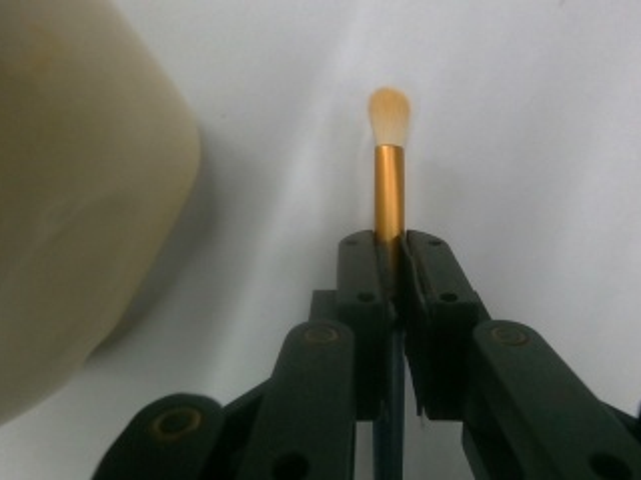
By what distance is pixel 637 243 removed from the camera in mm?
121

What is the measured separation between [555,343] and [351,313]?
0.253ft

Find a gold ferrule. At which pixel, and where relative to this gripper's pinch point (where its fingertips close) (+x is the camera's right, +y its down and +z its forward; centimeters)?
[385, 191], offset (-0.2, -1.9, -1.0)

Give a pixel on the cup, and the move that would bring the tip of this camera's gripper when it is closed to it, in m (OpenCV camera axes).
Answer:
(33,229), offset (-0.055, -0.009, -0.053)

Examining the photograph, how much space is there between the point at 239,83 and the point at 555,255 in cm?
10.1

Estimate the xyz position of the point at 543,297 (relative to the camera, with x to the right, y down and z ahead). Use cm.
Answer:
(6.3, 1.6, 11.9)

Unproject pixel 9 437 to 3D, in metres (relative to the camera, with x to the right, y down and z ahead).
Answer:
(-0.078, 0.050, 0.114)

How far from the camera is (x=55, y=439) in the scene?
114 millimetres

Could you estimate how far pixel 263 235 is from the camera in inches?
4.63

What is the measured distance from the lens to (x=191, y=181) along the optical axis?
116mm

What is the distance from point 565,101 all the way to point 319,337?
4.11 inches

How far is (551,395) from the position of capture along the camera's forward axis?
55mm

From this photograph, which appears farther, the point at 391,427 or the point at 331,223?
the point at 331,223

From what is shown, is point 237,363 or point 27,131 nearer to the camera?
point 27,131

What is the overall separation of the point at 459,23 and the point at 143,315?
0.12 m

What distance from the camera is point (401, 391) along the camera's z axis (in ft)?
0.30

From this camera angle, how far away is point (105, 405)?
0.377ft

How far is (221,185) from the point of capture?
0.12 m
